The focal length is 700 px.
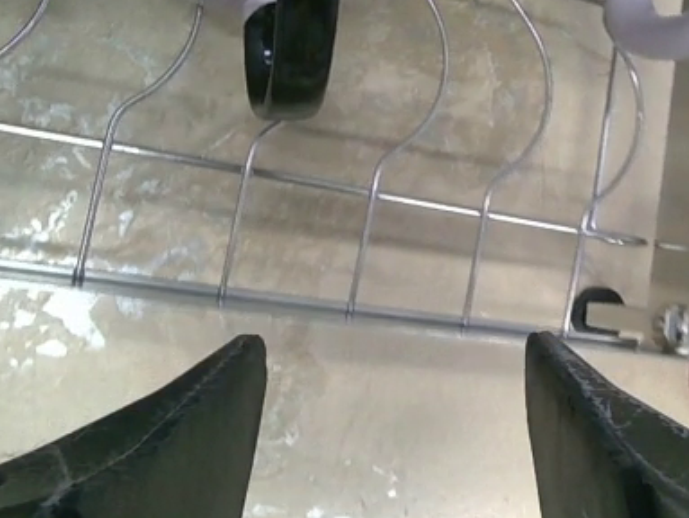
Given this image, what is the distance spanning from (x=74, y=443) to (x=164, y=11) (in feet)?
0.611

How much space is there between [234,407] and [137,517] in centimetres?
4.0

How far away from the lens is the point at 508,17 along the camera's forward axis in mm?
276

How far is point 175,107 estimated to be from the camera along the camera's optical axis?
0.246m

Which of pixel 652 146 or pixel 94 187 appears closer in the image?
pixel 94 187

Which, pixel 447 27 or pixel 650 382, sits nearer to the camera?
pixel 447 27

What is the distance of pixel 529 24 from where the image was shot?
0.911 feet

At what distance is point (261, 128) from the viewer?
0.828 feet

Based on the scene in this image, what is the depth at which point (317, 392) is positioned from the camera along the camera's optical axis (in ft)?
0.858

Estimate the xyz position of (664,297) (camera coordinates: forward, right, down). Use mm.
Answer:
(228, 109, 13)

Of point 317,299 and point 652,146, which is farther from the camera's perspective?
point 652,146

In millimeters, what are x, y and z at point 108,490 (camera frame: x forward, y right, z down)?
(79, -25, 24)

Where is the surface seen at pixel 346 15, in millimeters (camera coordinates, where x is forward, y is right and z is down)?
(259, 1, -91)

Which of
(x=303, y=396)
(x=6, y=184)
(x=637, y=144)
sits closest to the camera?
(x=6, y=184)

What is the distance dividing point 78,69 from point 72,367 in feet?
0.320

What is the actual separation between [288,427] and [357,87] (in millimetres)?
127

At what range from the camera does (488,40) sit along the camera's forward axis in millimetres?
274

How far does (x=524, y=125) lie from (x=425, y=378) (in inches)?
4.32

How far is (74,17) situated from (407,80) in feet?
0.381

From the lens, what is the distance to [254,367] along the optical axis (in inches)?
5.54

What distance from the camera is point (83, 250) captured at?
240 mm

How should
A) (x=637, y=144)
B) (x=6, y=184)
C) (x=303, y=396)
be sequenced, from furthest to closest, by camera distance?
(x=637, y=144) → (x=303, y=396) → (x=6, y=184)

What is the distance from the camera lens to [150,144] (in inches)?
9.62
